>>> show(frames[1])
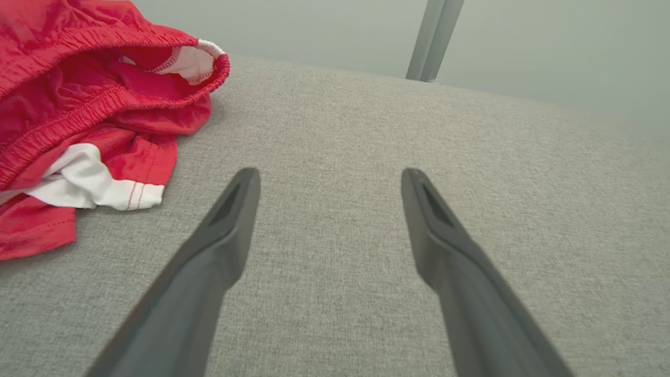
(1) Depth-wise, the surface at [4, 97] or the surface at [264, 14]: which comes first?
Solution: Going with the surface at [4, 97].
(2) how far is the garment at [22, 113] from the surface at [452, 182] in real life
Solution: roughly 274 millimetres
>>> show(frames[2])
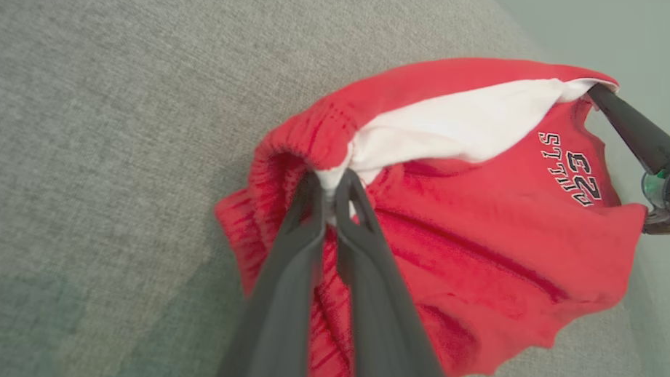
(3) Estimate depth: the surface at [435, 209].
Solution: Maybe 157 millimetres.
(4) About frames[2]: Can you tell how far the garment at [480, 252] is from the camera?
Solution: It's roughly 168 millimetres from the lens.
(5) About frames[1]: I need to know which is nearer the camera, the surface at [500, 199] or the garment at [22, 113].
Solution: The garment at [22, 113] is nearer the lens.
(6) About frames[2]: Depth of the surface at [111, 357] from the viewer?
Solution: 91 millimetres.
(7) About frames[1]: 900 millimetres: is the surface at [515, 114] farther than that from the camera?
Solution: no
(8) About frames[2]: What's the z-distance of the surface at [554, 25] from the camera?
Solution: 633 millimetres, roughly.
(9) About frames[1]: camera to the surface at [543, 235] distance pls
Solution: The camera is 245 millimetres from the surface at [543, 235].
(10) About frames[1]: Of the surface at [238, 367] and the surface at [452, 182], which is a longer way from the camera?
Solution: The farther one is the surface at [452, 182].
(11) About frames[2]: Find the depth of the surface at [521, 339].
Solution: Approximately 167 millimetres.
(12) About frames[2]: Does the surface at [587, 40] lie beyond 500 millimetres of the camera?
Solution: yes
